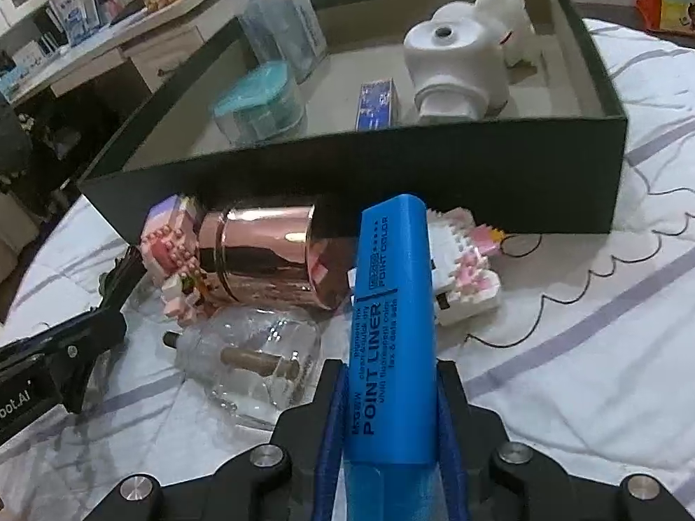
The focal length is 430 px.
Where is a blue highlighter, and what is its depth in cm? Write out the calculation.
Pixel: (392, 373)
Opposite edges: (349, 382), (436, 383)
Span in pixels = sqrt((436 - 349)**2 + (383 - 382)**2) = 87 px
Physical span ~ 2.2 cm
Distance from the camera = focal length * physical span / span in pixels = 430 * 2.2 / 87 = 10.9 cm
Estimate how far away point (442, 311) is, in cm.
14.1
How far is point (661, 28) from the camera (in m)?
0.822
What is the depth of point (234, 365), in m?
0.152
